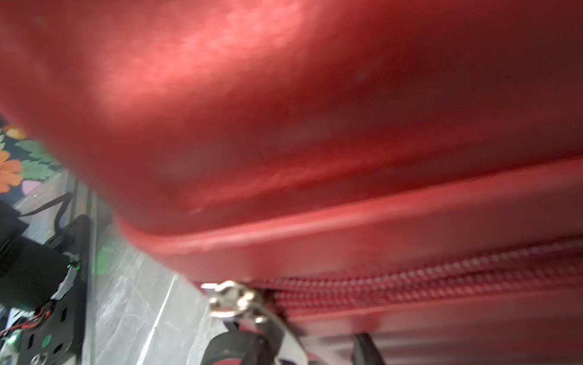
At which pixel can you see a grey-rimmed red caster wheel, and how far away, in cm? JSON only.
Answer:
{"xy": [219, 354], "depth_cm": 15.8}

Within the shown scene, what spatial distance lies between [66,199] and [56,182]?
0.096 metres

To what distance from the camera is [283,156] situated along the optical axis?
0.048m

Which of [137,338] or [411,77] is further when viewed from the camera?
[137,338]

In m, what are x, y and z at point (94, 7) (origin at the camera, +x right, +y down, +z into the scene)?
(-0.025, -0.021, 0.039)

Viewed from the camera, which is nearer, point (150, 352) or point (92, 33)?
point (92, 33)

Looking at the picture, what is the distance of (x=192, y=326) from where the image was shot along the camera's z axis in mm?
260

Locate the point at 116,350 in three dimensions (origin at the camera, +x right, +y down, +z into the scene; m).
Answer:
(-0.164, 0.148, 0.285)

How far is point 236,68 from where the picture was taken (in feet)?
0.135

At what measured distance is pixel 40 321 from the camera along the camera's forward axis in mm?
345

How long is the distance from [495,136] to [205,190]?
0.158 ft

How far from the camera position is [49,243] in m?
0.444

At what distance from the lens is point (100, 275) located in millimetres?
364

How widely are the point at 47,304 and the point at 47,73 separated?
424 millimetres

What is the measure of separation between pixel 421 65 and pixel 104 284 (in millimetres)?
411

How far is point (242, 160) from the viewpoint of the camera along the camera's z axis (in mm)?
49

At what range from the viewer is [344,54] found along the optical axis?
0.127ft
